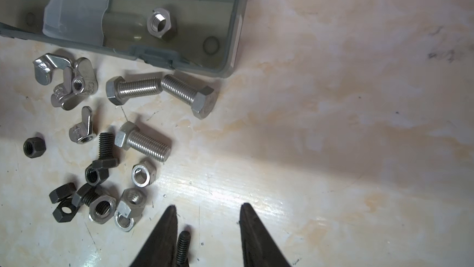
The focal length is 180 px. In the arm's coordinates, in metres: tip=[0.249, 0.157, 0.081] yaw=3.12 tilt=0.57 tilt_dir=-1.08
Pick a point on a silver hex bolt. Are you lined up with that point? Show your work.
Silver hex bolt: at (200, 99)
Where the gripper would land: (235, 175)
Error right in the image ≈ -0.025 m
Error up in the image ≈ 0.061 m
Image right, in the arm's axes = (cos(yaw), sin(yaw)) = (cos(3.12), sin(3.12)) = (-1.000, 0.022)
Image up, in the arm's axes = (-sin(yaw), cos(yaw)) = (-0.022, -1.000)
Move = error right · image right + error up · image up = -0.025 · (-1.000, 0.022) + 0.061 · (-0.022, -1.000) = (0.024, -0.062) m
Goal = tip + move = (0.249, 0.157) + (0.024, -0.062) = (0.273, 0.095) m
Distance to move = √(0.024² + (-0.062)²) = 0.066 m
Lined up (within 0.02 m)? 0.066 ≥ 0.02, so no
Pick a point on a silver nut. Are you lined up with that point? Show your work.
Silver nut: at (132, 202)
Where the gripper would land: (235, 175)
Error right in the image ≈ -0.104 m
Error up in the image ≈ -0.033 m
Image right, in the arm's axes = (cos(yaw), sin(yaw)) = (cos(3.12), sin(3.12)) = (-1.000, 0.022)
Image up, in the arm's axes = (-sin(yaw), cos(yaw)) = (-0.022, -1.000)
Move = error right · image right + error up · image up = -0.104 · (-1.000, 0.022) + (-0.033) · (-0.022, -1.000) = (0.105, 0.031) m
Goal = tip + move = (0.249, 0.157) + (0.105, 0.031) = (0.354, 0.188) m
Distance to move = √(0.105² + 0.031²) = 0.109 m
Lined up (within 0.02 m)? 0.109 ≥ 0.02, so no
